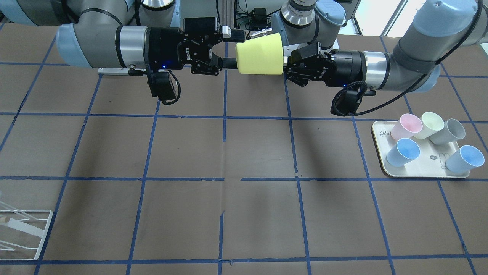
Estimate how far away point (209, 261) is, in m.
0.73
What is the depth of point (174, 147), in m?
0.90
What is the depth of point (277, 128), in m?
0.95
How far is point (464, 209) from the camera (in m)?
0.83
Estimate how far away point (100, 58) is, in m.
0.47
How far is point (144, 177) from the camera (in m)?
0.84
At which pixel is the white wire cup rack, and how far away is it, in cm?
(42, 233), 73.3 cm
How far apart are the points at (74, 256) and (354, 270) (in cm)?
76.9
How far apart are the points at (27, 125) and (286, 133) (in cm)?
89.5
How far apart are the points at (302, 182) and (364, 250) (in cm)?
25.7
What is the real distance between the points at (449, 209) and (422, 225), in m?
0.11
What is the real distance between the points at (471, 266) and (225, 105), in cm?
89.7
